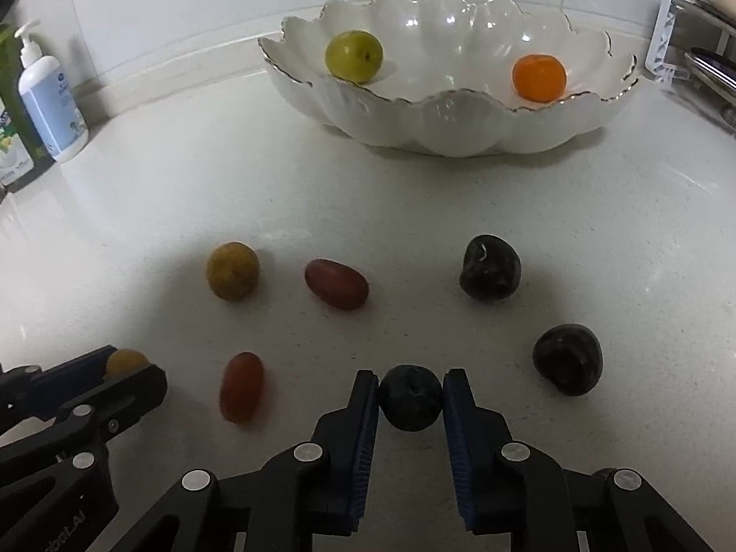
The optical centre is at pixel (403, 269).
What is the position of the dark berry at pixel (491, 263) in centimeters, measured from the camera along the axes x right, y up, z forward? Answer: (3.4, 0.6, 15.7)
